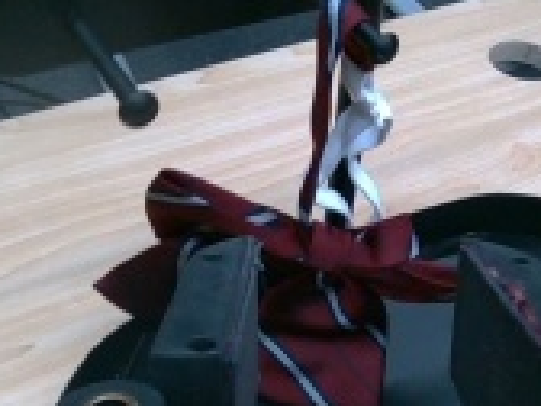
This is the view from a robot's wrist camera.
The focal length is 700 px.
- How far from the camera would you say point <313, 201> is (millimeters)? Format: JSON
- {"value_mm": 255}
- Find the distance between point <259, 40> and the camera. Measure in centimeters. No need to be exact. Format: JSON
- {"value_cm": 173}
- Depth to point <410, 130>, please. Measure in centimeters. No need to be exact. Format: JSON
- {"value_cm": 45}
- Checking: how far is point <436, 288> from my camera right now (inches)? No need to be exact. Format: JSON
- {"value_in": 10}
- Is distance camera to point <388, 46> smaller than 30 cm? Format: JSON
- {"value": true}
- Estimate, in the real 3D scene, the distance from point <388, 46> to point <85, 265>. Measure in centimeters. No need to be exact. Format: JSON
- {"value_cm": 24}
